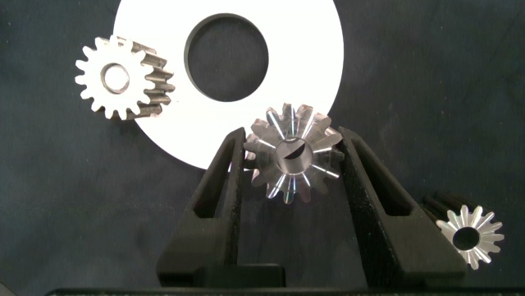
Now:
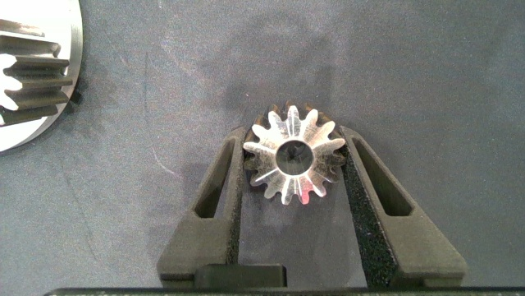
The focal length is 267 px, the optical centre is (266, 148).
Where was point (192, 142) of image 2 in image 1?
hidden
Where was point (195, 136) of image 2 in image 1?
hidden
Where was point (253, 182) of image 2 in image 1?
on the gripper
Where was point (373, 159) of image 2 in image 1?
on the gripper
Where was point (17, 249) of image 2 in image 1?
hidden
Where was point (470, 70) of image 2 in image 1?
out of view
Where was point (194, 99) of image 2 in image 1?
hidden
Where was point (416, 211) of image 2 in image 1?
on the gripper
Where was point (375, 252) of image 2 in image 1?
on the gripper
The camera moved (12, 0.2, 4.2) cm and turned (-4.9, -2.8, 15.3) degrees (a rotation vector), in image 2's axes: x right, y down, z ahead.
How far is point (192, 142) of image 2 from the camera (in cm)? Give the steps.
Match in image 1: hidden, so can't triangulate
Depth by eye ≈ 13.4 cm
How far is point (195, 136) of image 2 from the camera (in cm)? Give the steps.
Match in image 1: hidden, so can't triangulate
Depth by eye ≈ 13.3 cm
